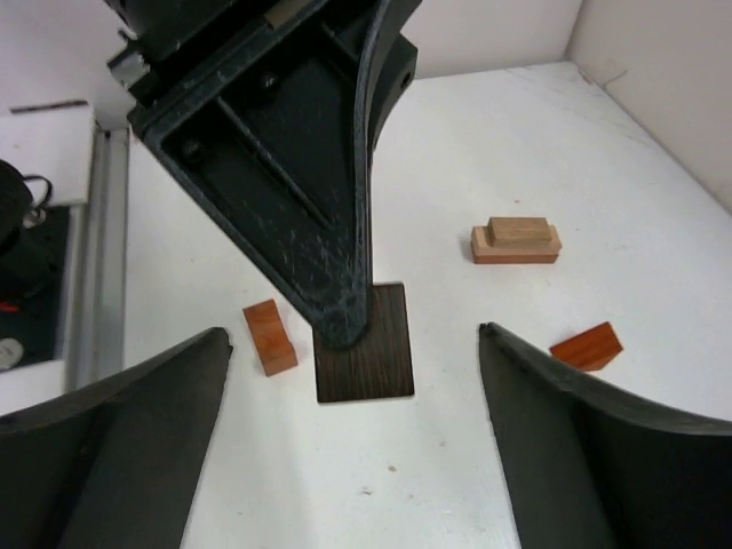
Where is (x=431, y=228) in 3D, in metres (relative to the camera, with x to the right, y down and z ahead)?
(0.072, -0.056, 0.513)

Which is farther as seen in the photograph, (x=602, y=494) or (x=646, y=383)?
(x=646, y=383)

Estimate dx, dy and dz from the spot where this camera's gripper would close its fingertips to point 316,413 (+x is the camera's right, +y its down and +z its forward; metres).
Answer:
(-0.039, 0.096, 0.235)

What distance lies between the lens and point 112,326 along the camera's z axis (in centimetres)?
43.4

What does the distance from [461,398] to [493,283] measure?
135 mm

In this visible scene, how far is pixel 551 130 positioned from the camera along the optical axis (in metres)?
0.629

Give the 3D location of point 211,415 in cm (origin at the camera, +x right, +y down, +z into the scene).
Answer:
(-4.7, 4.1, 13.3)

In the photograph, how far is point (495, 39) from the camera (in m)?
0.699

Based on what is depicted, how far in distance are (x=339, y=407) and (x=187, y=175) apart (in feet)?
0.973

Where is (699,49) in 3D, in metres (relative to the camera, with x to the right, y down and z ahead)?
(0.400, -0.275, 0.540)

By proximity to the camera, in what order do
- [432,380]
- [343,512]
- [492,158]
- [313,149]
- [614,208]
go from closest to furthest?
[313,149] < [343,512] < [432,380] < [614,208] < [492,158]

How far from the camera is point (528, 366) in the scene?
0.337ft

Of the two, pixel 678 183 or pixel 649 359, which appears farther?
pixel 678 183

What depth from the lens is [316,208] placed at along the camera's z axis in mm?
132

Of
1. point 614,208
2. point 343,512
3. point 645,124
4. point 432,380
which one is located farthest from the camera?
point 645,124

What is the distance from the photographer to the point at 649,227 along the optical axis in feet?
1.725

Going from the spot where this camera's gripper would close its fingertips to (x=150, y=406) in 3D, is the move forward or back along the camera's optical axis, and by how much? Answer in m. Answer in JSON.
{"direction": "back", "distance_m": 0.052}

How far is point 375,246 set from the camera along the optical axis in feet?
1.623

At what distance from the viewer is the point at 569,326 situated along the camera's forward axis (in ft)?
1.454

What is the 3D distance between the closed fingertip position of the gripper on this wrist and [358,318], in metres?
0.019

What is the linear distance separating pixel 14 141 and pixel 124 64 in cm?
60.6

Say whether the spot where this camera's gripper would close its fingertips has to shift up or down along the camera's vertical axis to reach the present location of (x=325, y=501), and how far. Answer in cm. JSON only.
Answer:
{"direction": "down", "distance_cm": 15.2}

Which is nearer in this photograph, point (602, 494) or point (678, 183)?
point (602, 494)

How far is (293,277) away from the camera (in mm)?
132

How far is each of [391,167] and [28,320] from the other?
0.421 metres

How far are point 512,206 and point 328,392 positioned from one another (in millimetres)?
458

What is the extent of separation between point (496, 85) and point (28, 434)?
745 millimetres
